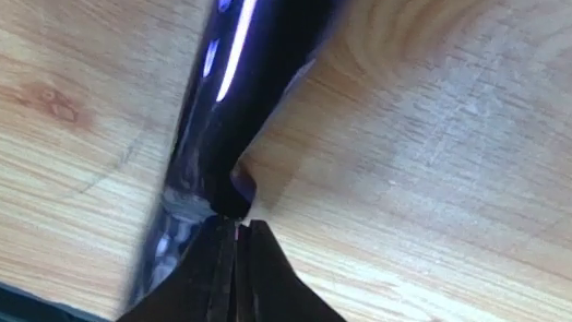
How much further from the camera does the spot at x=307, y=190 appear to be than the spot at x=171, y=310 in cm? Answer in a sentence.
Compared with the spot at x=171, y=310, the spot at x=307, y=190 is farther from the lens by 5.0 centimeters.
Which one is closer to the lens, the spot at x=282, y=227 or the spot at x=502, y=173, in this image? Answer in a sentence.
Between the spot at x=282, y=227 and the spot at x=502, y=173, the lens is nearest to the spot at x=502, y=173.
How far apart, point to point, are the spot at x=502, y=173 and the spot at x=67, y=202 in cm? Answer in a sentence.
The real-world distance between the spot at x=502, y=173 and the spot at x=67, y=202 is approximately 10.6 centimeters.
